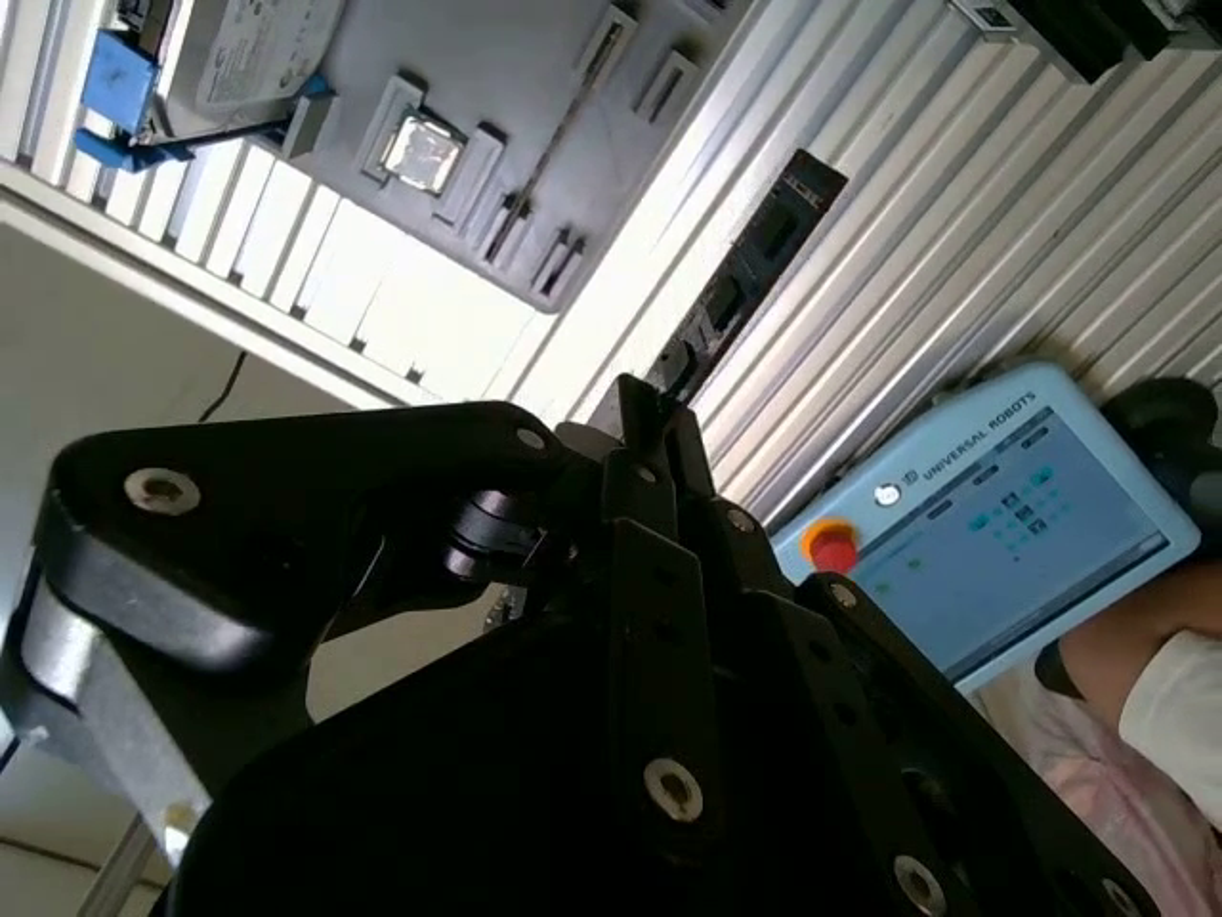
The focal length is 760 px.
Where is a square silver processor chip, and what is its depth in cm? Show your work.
Location: (422, 153)
Opposite edges: (408, 182), (438, 122)
Span in the image = sqrt((438 - 408)^2 + (182 - 122)^2) = 67 px
Real span: about 3.5 cm
Depth = focal length * real span / span in the image = 760 * 3.5 / 67 = 39.7 cm
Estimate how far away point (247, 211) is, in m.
0.428
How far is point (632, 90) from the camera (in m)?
0.390
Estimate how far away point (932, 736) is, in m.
0.096
